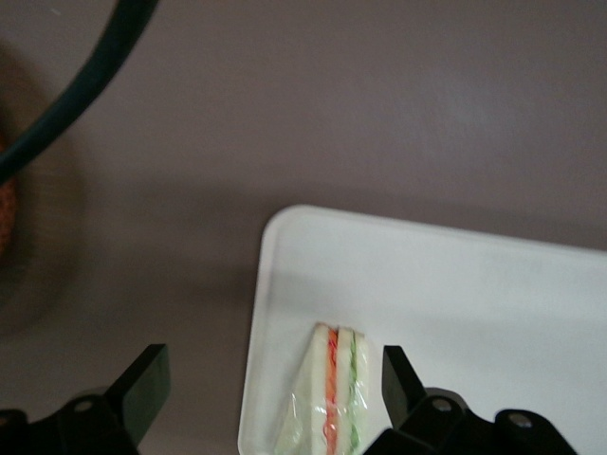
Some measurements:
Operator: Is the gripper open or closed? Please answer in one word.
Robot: Open
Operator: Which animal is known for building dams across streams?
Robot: The beaver is known for building dams across streams.
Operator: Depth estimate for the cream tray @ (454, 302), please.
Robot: ~12.5 inches.
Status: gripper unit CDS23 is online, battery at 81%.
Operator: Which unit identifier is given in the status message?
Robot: The unit identifier given is CDS23.
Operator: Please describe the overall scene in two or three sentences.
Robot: A white tray with rounded corners rests on a plain greyish-brown surface, and a sandwich in clear wrapping lies on it between two black gripper fingers. At the left, a dark green curved object extends in from the top edge, near a blurry brown rounded item that is partly out of view.
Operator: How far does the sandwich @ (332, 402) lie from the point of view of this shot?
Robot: ~11.5 inches.
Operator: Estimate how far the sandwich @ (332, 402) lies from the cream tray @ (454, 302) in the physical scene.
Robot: ~5.2 inches.
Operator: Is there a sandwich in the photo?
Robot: Yes, there is.
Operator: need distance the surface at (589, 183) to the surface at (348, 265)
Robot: ~8.0 inches.
